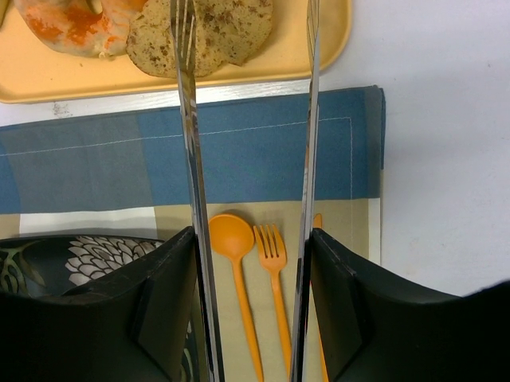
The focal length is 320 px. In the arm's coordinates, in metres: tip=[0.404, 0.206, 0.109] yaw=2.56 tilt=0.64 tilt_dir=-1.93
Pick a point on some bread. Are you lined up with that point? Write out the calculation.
Bread: pixel (233, 27)
Spot straight below the gripper: (275, 185)
Gap right in the picture ≈ -0.025 m
Gap up in the picture ≈ 0.111 m
Picture right, in the arm's axes = (cos(yaw), sin(yaw)) = (cos(2.56), sin(2.56)) = (-0.836, 0.549)
Picture up, in the arm's axes = (-sin(yaw), cos(yaw)) = (-0.549, -0.836)
Move = gap right × picture right + gap up × picture up = -0.025 × (-0.836, 0.549) + 0.111 × (-0.549, -0.836) = (-0.040, -0.107) m
New position = tip + move = (0.404, 0.206) + (-0.040, -0.107) = (0.364, 0.099) m
Distance to move = √((-0.040)² + (-0.107)²) = 0.114 m
Lined up (within 0.02 m)? 0.114 ≥ 0.02, so no
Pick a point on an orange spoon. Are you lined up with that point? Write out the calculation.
Orange spoon: pixel (233, 240)
Spot straight below the gripper: (275, 185)
Gap right in the picture ≈ -0.034 m
Gap up in the picture ≈ -0.045 m
Picture right, in the arm's axes = (cos(yaw), sin(yaw)) = (cos(2.56), sin(2.56)) = (-0.836, 0.549)
Picture up, in the arm's axes = (-sin(yaw), cos(yaw)) = (-0.549, -0.836)
Move = gap right × picture right + gap up × picture up = -0.034 × (-0.836, 0.549) + (-0.045) × (-0.549, -0.836) = (0.053, 0.019) m
New position = tip + move = (0.404, 0.206) + (0.053, 0.019) = (0.457, 0.225) m
Distance to move = √(0.053² + 0.019²) = 0.056 m
Lined up (within 0.02 m)? 0.056 ≥ 0.02, so no
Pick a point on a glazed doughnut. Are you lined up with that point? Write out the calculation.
Glazed doughnut: pixel (66, 24)
Spot straight below the gripper: (275, 185)
Gap right in the picture ≈ -0.148 m
Gap up in the picture ≈ 0.120 m
Picture right, in the arm's axes = (cos(yaw), sin(yaw)) = (cos(2.56), sin(2.56)) = (-0.836, 0.549)
Picture up, in the arm's axes = (-sin(yaw), cos(yaw)) = (-0.549, -0.836)
Move = gap right × picture right + gap up × picture up = -0.148 × (-0.836, 0.549) + 0.120 × (-0.549, -0.836) = (0.058, -0.182) m
New position = tip + move = (0.404, 0.206) + (0.058, -0.182) = (0.462, 0.024) m
Distance to move = √(0.058² + (-0.182)²) = 0.191 m
Lined up (within 0.02 m)? 0.191 ≥ 0.02, so no
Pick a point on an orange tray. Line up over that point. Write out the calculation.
Orange tray: pixel (36, 73)
Spot straight below the gripper: (275, 185)
Gap right in the picture ≈ -0.200 m
Gap up in the picture ≈ 0.091 m
Picture right, in the arm's axes = (cos(yaw), sin(yaw)) = (cos(2.56), sin(2.56)) = (-0.836, 0.549)
Picture up, in the arm's axes = (-sin(yaw), cos(yaw)) = (-0.549, -0.836)
Move = gap right × picture right + gap up × picture up = -0.200 × (-0.836, 0.549) + 0.091 × (-0.549, -0.836) = (0.117, -0.186) m
New position = tip + move = (0.404, 0.206) + (0.117, -0.186) = (0.521, 0.020) m
Distance to move = √(0.117² + (-0.186)²) = 0.220 m
Already lined up (within 0.02 m)? 0.220 ≥ 0.02, so no
